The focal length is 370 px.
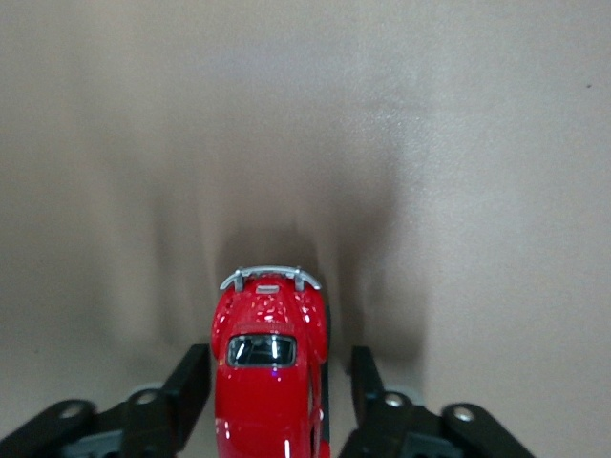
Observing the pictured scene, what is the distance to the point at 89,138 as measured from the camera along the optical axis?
0.501 ft

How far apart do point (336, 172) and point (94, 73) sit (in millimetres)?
105

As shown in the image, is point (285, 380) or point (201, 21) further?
point (201, 21)

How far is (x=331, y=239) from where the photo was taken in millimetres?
152

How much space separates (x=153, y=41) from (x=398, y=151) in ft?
0.347

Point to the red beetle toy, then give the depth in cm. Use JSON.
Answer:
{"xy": [270, 335], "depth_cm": 12.4}

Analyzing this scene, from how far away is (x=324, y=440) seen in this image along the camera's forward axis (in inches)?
6.15

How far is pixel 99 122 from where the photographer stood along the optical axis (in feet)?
0.496

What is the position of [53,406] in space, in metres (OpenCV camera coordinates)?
(-0.075, 0.052, 0.109)

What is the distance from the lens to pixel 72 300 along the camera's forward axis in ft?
0.544

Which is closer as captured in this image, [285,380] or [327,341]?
[285,380]

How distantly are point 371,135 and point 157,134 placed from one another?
0.285ft

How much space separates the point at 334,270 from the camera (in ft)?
0.506

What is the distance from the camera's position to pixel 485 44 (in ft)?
0.444

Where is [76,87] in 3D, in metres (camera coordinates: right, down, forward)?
(-0.094, -0.059, 0.149)

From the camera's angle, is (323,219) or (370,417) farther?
(323,219)

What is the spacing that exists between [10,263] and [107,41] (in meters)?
0.107

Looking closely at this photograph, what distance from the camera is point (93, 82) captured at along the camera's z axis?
14.9cm
